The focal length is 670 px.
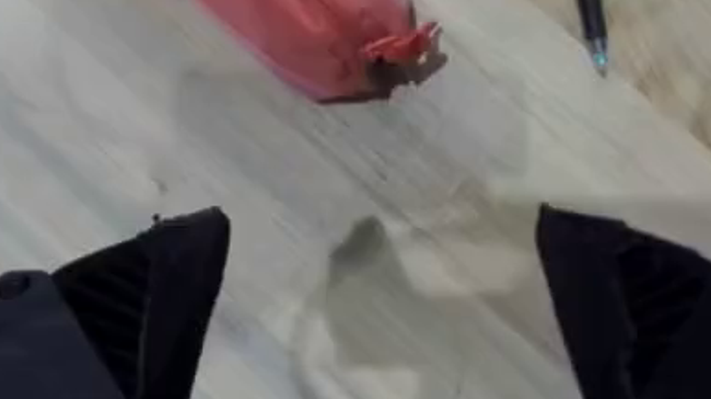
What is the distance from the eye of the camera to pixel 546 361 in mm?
356

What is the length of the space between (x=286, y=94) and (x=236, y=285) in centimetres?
11.2

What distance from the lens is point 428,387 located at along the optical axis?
0.367m

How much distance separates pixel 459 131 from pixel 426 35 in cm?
6.5

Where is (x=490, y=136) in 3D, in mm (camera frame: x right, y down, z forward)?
(73, -34, 359)

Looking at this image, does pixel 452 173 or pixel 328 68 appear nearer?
pixel 328 68

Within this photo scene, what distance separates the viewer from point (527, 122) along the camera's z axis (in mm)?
356

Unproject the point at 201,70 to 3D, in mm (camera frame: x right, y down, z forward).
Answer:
(-87, -74, 387)

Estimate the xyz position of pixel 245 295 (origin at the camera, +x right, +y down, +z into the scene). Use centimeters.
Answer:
(-6.1, 5.4, 38.4)

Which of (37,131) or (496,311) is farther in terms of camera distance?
(37,131)

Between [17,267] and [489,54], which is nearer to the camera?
[489,54]

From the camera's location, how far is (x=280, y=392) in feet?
1.253

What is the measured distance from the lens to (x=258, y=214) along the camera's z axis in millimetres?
382

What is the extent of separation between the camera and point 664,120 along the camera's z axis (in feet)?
1.128

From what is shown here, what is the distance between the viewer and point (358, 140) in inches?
14.63

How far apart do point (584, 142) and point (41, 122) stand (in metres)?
0.311

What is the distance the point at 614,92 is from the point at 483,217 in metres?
0.095

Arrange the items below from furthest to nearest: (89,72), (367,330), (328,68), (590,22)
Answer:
(89,72) → (367,330) → (590,22) → (328,68)

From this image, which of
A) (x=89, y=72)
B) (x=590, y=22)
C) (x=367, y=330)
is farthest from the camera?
(x=89, y=72)

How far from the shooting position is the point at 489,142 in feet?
1.179

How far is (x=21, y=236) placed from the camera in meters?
0.407

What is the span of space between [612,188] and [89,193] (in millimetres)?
294

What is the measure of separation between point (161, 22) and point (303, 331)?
19.5 cm
